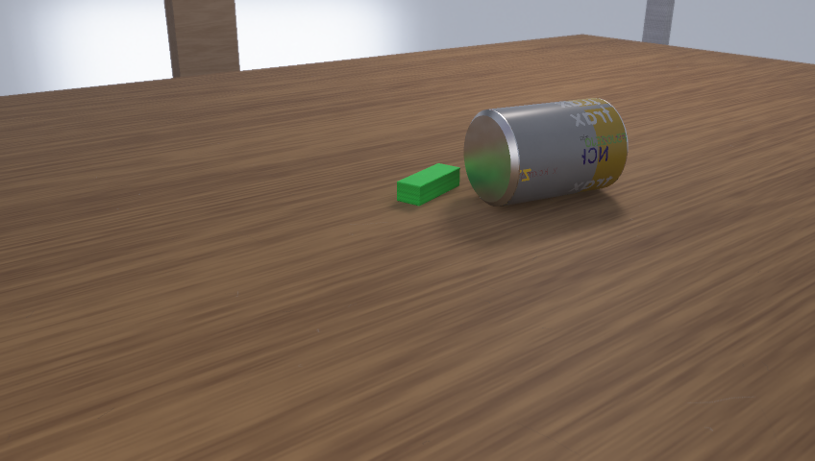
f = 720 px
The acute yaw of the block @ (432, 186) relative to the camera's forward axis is 34 degrees.
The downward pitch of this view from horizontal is 22 degrees.
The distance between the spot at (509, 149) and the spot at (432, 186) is 7.7 centimetres.
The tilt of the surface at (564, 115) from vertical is 61 degrees.
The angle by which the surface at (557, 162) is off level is 86 degrees.
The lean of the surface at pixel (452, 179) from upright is 0 degrees.
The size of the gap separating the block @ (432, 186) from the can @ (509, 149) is 1.3 centimetres.
